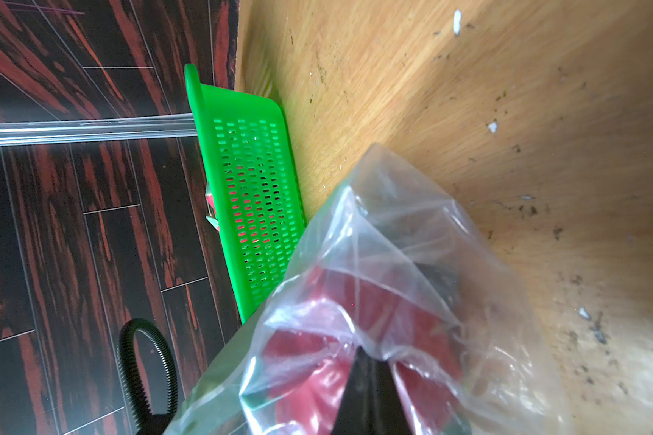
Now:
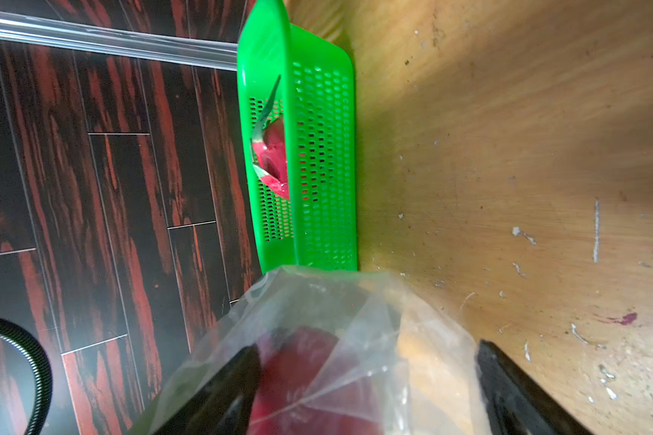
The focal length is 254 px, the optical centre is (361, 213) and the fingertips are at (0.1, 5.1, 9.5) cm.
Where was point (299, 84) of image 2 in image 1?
[221, 138]
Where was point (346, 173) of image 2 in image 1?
[289, 209]
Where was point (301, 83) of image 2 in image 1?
[224, 136]
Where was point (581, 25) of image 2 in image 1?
[394, 42]
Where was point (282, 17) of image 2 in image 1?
[194, 83]
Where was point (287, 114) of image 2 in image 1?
[210, 165]
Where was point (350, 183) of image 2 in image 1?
[296, 219]
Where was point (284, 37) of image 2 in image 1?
[196, 99]
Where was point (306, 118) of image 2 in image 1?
[234, 166]
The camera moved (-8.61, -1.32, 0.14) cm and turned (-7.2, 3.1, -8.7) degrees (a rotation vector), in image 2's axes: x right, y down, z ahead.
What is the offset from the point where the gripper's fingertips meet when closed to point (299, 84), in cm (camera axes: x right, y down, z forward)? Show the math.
Match in image 1: (221, 138)
Lens distortion: small
Corrected for the turn = (221, 138) rotated by (7.2, -3.1, 8.7) degrees = (211, 75)
Shift in x = 211 - 299 = -88 px
Pixels from centre = 211 - 361 = -150 px
Depth = (focal length · move right - pixels from centre · move ahead) / shift = (254 · (-8.61) - (-150) · 0.14) / (-88) = (-2186.94 - (-21)) / (-88) = -2165.94 / (-88) = 24.6 cm
Right of the camera ≈ -6.1 cm
Down from the camera ≈ -11.7 cm
Offset = (right, down, depth) - fingertips = (-6.1, -11.7, 24.6) - (0.1, 5.1, 9.5) = (-6.2, -16.8, 15.1) cm
Between the fingers? no
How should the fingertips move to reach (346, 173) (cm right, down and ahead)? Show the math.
Match in image 1: (289, 209)
Lens distortion: small
Corrected for the turn = (289, 209) rotated by (7.2, -3.1, 8.7) degrees = (277, 164)
Shift in x = 277 - 346 = -69 px
Pixels from centre = 277 - 361 = -84 px
Depth = (focal length · move right - pixels from centre · move ahead) / shift = (254 · (-8.61) - (-84) · 0.14) / (-69) = (-2186.94 - (-11.76)) / (-69) = -2175.18 / (-69) = 31.5 cm
Right of the camera ≈ -1.8 cm
Down from the camera ≈ -4.7 cm
Offset = (right, down, depth) - fingertips = (-1.8, -4.7, 31.5) - (0.1, 5.1, 9.5) = (-1.9, -9.8, 22.0) cm
Between the fingers? no
